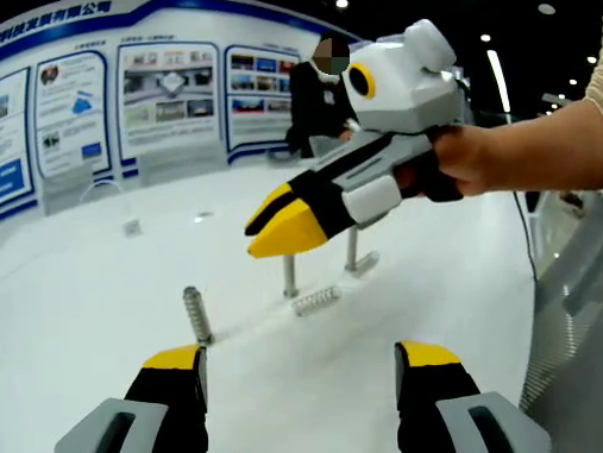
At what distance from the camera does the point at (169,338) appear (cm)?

approximately 19.8 centimeters

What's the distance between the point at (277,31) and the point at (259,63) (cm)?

approximately 50.7 centimeters

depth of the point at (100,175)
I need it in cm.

approximately 152.1 centimeters

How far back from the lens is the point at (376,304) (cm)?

approximately 24.7 centimeters

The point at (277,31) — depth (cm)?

approximately 217.0 centimeters

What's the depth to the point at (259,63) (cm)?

approximately 218.3 centimeters

